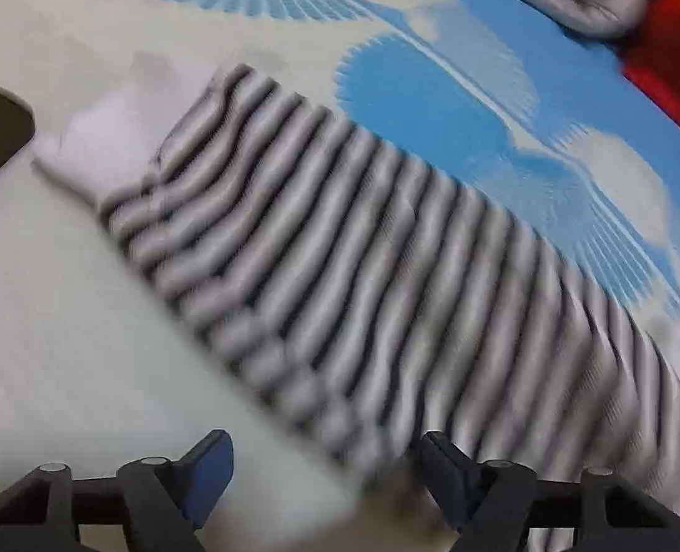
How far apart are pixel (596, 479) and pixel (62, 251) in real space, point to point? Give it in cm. About 20.7cm
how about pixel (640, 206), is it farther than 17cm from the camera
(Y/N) Y
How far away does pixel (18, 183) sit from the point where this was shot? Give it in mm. About 184mm
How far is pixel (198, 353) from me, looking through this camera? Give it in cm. About 17.3cm
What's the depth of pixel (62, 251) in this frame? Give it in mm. About 175mm
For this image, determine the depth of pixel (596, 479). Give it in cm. About 8.2cm
